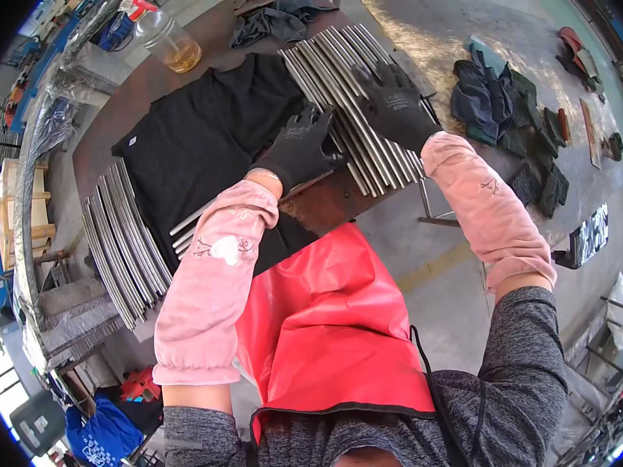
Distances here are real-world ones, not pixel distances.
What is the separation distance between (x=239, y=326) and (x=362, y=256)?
0.307 m

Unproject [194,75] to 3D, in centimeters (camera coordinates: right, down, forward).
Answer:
(-26.7, -35.3, 40.2)

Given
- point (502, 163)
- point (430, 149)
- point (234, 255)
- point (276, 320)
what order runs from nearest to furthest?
point (234, 255) → point (430, 149) → point (502, 163) → point (276, 320)

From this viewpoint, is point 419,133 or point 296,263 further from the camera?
point 296,263

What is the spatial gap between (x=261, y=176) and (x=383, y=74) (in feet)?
0.889

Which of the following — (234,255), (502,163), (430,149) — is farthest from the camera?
(502,163)

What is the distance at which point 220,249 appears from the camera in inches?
9.62

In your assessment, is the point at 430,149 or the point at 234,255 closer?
the point at 234,255

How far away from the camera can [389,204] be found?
106.3cm

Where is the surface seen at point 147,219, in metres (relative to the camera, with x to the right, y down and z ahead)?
(-0.375, -0.032, 0.454)

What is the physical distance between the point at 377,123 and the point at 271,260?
0.297 meters

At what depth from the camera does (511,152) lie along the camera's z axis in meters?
0.351

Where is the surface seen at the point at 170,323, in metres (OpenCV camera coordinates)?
(-0.145, 0.090, 0.201)

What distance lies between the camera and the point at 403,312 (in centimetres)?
46.7

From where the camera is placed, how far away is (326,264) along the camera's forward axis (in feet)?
1.706

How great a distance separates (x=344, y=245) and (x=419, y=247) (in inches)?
28.72

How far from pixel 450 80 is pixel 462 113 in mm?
88

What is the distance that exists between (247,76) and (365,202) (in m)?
0.345

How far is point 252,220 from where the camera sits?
0.885 ft

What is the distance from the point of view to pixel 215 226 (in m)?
0.252

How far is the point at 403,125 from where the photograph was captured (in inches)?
12.05

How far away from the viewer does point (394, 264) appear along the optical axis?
3.652 feet

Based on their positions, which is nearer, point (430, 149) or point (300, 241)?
point (430, 149)
